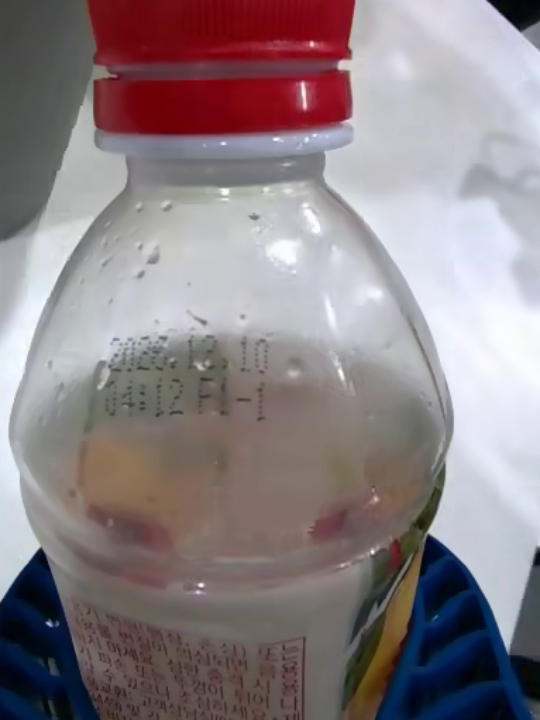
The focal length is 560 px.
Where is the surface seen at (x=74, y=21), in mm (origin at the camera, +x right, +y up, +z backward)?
(-79, 137, -218)

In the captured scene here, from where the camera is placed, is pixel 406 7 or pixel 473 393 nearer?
pixel 473 393

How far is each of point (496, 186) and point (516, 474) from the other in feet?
1.05

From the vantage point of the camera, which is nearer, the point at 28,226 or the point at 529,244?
the point at 28,226

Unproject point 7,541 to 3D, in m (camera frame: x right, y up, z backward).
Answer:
(-0.134, -0.093, -0.279)

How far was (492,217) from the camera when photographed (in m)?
0.58

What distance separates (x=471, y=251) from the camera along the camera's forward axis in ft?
1.79

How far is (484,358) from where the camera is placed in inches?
19.64

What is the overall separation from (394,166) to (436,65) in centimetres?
20.1

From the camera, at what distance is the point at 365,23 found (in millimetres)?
612

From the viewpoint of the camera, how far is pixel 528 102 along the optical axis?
0.71 metres

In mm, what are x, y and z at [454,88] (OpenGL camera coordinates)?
(214, 316, -643)

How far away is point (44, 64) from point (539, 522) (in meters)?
0.47

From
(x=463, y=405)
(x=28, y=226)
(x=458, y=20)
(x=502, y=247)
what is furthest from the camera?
(x=458, y=20)

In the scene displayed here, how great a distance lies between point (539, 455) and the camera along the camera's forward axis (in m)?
0.48

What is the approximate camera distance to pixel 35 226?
35.1 centimetres

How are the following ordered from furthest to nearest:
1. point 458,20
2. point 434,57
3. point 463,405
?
point 458,20 → point 434,57 → point 463,405

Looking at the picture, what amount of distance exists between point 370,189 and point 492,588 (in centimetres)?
34.7

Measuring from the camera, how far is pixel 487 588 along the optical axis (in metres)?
0.41

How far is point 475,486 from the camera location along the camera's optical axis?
1.438 ft

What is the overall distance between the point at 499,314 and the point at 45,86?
435 millimetres

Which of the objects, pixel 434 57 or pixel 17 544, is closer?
pixel 17 544

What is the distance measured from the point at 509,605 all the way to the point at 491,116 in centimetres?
53.6
